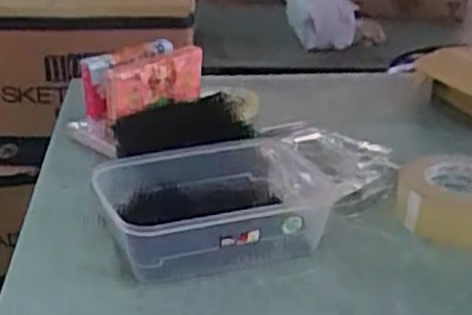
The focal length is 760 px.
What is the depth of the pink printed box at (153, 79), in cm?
105.1
